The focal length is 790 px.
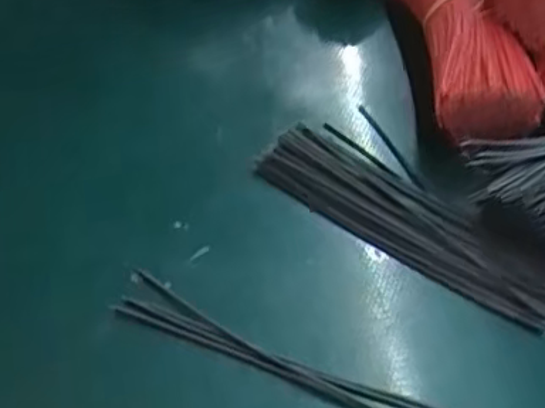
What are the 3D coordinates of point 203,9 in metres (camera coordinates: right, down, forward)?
(-0.033, -0.093, 0.373)

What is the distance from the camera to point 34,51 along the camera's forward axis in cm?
36.8

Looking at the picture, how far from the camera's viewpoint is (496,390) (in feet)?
0.804

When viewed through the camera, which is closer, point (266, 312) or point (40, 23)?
point (266, 312)

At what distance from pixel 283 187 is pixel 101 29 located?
14.0 cm

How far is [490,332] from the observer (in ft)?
0.846

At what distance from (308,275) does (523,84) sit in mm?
113

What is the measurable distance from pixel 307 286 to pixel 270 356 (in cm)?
3.0

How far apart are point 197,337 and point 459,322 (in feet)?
0.279

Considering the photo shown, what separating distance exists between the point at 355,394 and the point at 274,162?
0.095 meters

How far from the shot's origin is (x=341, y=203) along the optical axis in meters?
0.286

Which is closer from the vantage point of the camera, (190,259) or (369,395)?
(369,395)

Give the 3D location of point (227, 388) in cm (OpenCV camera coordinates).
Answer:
(-1.3, 5.4, 23.4)

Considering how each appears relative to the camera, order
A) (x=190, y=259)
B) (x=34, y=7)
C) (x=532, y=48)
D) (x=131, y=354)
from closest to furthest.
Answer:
(x=131, y=354)
(x=190, y=259)
(x=532, y=48)
(x=34, y=7)

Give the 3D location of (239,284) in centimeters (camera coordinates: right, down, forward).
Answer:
(-1.1, 2.6, 26.0)

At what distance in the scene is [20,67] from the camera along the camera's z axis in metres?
0.369

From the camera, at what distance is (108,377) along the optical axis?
0.232 metres

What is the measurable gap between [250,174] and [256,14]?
114 mm

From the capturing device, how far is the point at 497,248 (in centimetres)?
27.5

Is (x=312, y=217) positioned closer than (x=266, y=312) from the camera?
No

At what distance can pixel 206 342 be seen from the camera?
243mm

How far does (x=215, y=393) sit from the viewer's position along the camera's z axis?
9.15 inches

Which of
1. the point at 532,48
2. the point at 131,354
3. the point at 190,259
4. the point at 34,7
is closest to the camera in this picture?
the point at 131,354
